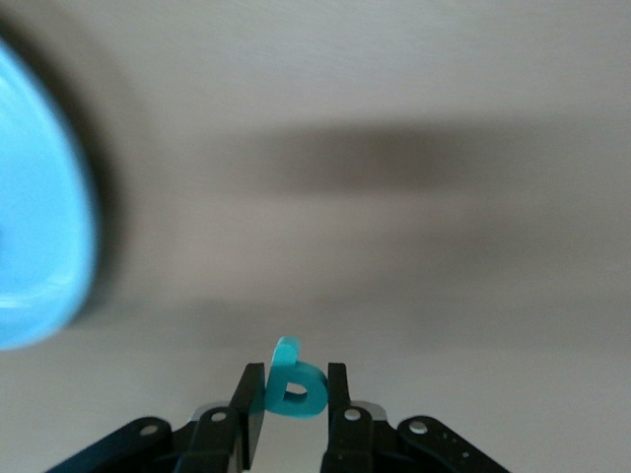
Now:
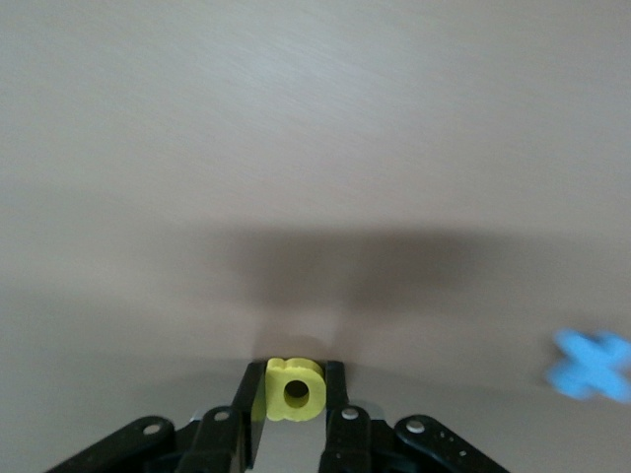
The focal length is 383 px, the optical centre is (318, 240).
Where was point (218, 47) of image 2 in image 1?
out of view
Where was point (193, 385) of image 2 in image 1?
[608, 382]
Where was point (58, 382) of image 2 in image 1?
[485, 389]
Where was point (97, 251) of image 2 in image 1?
[535, 294]
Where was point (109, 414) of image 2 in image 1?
[527, 407]
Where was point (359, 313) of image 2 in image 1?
out of view
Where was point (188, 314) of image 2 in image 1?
[614, 332]
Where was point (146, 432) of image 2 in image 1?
on the gripper
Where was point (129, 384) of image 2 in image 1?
[548, 385]
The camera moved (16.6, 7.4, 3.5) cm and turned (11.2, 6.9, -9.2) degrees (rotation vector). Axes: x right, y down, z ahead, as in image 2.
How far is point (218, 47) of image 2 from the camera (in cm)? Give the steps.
Same point in image 1: out of view, so can't triangulate
Estimated depth ≈ 13.6 cm
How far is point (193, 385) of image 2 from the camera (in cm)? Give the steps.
Same point in image 1: (608, 382)
Lens distortion: small
With the camera's turn undone = (608, 382) rotated by (-11.2, -6.9, 9.2) degrees = (535, 503)
Shift in x = 535 - 193 = 342 px
Pixels from centre = 535 - 318 = 217 px
Depth = (focal length · move right - pixels from centre · move ahead) / shift = (383 · 16.6 - 217 · 3.5) / 342 = (6357.8 - 759.5) / 342 = 5598.3 / 342 = 16.4 cm
